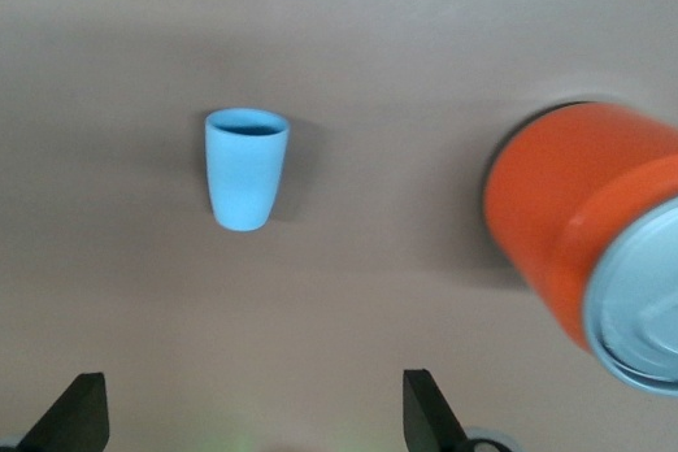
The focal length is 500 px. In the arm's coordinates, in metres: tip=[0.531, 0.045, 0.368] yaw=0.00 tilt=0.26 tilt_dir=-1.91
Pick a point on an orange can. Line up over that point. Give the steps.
Orange can: at (592, 187)
Where the gripper would land: (305, 125)
Offset right in the picture ≈ 0.214 m
Offset up in the picture ≈ -0.009 m
Picture right, in the arm's axes = (cos(yaw), sin(yaw)) = (cos(0.00), sin(0.00)) = (1.000, 0.000)
Picture up, in the arm's axes = (-sin(yaw), cos(yaw)) = (0.000, 1.000)
Move = offset right × picture right + offset up × picture up = 0.214 × (1.000, 0.000) + (-0.009) × (0.000, 1.000) = (0.214, -0.009) m
New position = tip + move = (0.531, 0.045) + (0.214, -0.009) = (0.745, 0.036) m
Distance to move = √(0.214² + (-0.009)²) = 0.214 m
Already lined up (within 0.02 m)? 0.214 ≥ 0.02, so no
